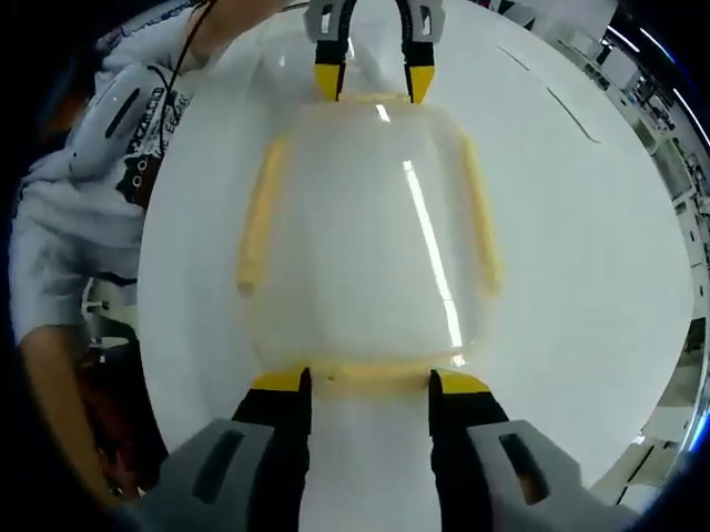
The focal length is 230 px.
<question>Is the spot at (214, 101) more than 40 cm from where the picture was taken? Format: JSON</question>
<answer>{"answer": false}</answer>
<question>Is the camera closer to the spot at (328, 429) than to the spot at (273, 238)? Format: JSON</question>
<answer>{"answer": true}</answer>
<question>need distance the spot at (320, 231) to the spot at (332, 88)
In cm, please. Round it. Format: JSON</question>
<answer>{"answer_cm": 13}</answer>
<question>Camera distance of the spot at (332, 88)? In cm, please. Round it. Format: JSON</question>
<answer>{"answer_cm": 15}</answer>
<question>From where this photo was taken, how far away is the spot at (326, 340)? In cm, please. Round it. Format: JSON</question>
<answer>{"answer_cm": 13}</answer>
